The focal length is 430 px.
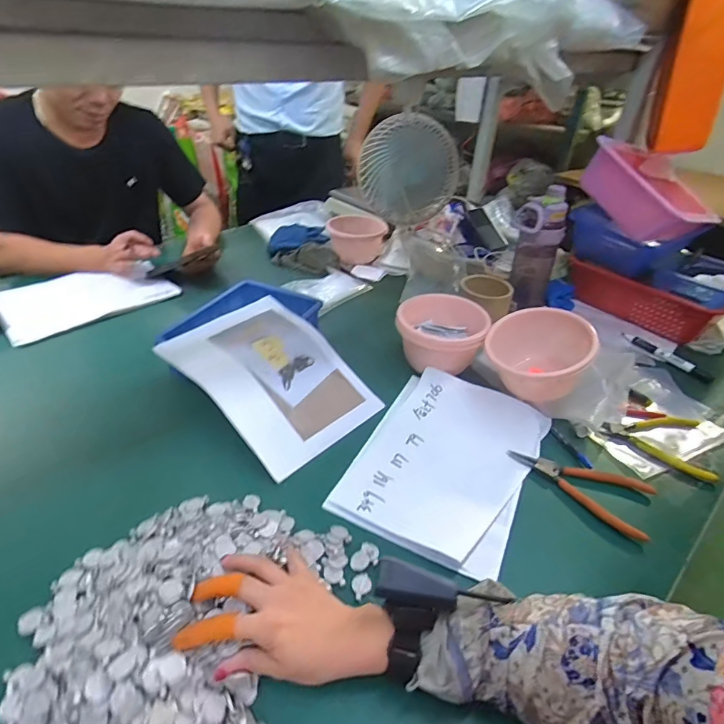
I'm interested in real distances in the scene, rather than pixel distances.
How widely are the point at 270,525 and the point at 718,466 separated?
61.3 cm

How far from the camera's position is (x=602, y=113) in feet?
6.53

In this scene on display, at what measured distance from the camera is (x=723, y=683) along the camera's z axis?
25.3cm

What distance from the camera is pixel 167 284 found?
3.095ft

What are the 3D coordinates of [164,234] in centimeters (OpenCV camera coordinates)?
(-54.2, -35.1, 119.3)

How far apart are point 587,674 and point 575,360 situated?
465 millimetres

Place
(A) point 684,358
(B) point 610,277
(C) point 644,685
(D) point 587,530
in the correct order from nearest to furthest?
(C) point 644,685
(D) point 587,530
(A) point 684,358
(B) point 610,277

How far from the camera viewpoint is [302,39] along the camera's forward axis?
37.7 centimetres

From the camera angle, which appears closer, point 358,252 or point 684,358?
point 684,358

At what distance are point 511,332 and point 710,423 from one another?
1.090 ft

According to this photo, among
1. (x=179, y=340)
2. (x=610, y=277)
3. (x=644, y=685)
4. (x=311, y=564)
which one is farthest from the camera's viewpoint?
(x=610, y=277)

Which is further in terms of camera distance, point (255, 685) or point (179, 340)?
point (179, 340)

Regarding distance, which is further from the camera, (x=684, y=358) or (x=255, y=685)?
(x=684, y=358)

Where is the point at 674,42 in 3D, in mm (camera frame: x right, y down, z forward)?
(540, -551, 748)

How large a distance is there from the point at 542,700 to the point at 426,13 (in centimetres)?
55.5

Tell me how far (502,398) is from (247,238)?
891 millimetres

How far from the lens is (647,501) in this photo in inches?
21.72

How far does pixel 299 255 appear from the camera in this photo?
1.08m

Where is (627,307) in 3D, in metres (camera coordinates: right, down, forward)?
(0.568, -0.117, 0.926)

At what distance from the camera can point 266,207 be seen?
145.2cm

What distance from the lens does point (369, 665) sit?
0.36m

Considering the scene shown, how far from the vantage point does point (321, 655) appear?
14.13 inches

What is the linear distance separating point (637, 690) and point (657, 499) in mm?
323
